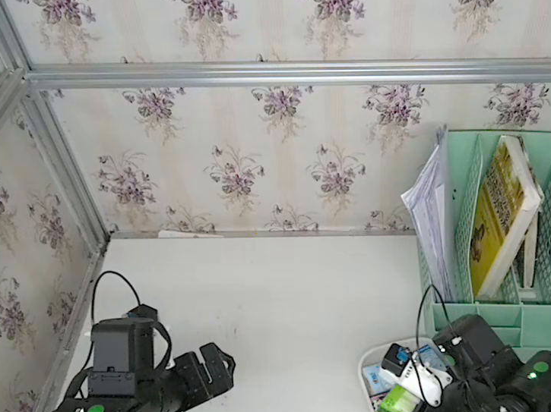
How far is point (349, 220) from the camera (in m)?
1.24
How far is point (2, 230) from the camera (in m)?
0.94
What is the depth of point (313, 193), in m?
1.20
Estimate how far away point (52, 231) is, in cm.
109.5
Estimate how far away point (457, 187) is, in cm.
110.9
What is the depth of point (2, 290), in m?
0.94
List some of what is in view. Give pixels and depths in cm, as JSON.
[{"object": "mint green desk organizer", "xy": [535, 300], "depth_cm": 112.2}, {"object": "yellow book", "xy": [510, 196], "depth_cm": 96.1}, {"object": "white paper stack", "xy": [427, 197], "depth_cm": 87.9}]
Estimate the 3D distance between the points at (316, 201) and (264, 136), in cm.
19.0
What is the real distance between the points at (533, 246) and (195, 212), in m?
0.71
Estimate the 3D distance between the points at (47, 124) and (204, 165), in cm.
28.8
